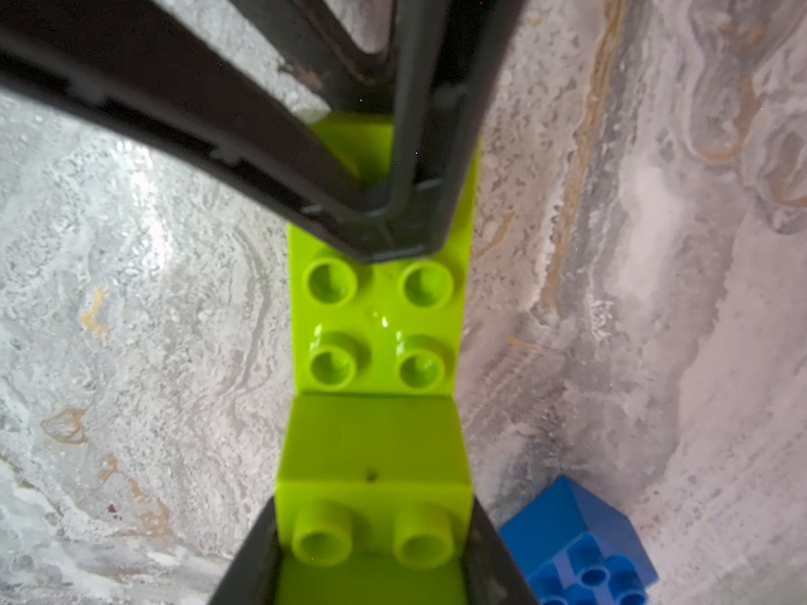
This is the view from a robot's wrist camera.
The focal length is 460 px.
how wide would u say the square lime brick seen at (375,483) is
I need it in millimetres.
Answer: ~32 millimeters.
